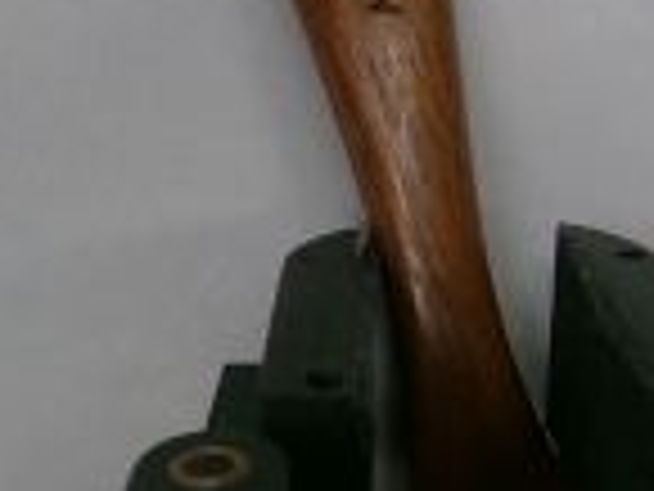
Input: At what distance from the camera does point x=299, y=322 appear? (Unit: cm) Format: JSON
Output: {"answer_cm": 8.0}
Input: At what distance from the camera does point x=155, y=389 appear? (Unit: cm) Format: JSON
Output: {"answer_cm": 11.0}
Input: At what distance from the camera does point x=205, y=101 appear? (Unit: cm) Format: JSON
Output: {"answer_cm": 11.4}
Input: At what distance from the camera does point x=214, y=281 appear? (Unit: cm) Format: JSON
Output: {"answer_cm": 11.2}
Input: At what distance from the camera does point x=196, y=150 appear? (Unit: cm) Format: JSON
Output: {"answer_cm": 11.3}
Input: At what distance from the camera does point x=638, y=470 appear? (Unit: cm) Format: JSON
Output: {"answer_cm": 7.3}
